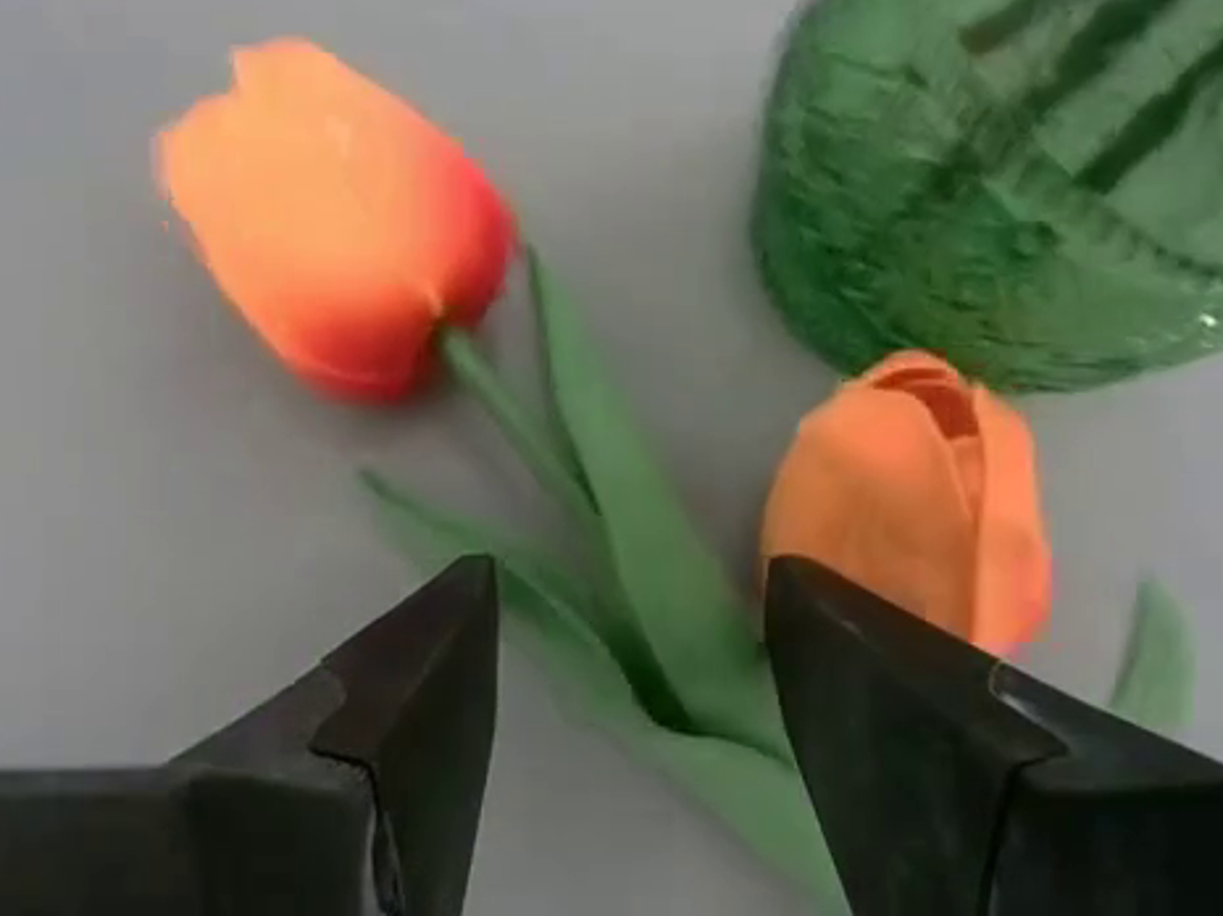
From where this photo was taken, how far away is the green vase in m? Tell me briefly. 0.079 m from the camera.
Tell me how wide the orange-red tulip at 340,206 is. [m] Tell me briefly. Looks like 0.042 m.
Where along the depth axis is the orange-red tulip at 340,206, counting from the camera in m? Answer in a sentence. The depth is 0.108 m.
